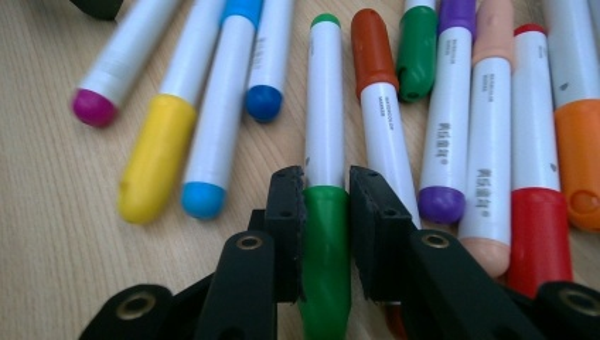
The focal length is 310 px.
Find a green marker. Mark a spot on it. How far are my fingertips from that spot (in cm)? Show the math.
Where the fingertips would meet: pixel (323, 188), depth ≈ 11.2 cm
Green marker: pixel (415, 63), depth ≈ 13.0 cm
Ahead = object depth - fingertip depth = 13.0 - 11.2 = 1.8 cm
Right of the fingertips ≈ 4.0 cm
Down from the fingertips ≈ -5.2 cm
Total distance = sqrt(ahead^2 + right^2 + down^2) = sqrt(1.8^2 + 4.0^2 + (-5.2)^2) = 6.8 cm
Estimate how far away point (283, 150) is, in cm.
12.4
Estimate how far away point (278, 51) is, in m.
0.13
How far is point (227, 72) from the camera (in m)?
0.12
